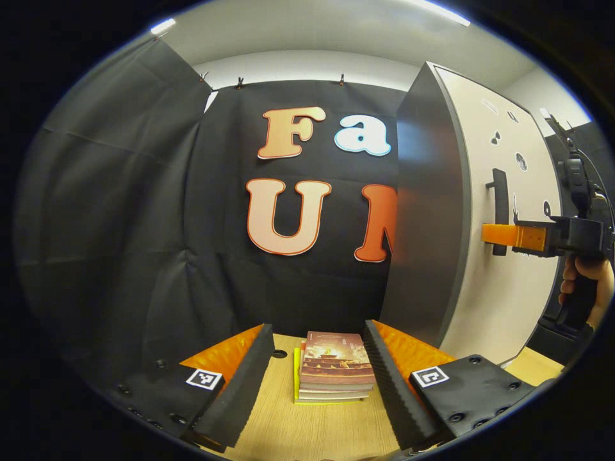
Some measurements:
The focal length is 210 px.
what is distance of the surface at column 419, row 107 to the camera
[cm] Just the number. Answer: 37.7
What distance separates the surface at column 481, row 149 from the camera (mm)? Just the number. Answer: 231
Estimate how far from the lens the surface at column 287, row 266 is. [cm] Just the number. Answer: 74.8
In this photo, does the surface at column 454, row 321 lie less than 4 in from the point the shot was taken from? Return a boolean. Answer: False
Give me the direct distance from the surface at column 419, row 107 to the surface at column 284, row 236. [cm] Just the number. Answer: 64.3
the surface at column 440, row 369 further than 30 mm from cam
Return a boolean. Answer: True
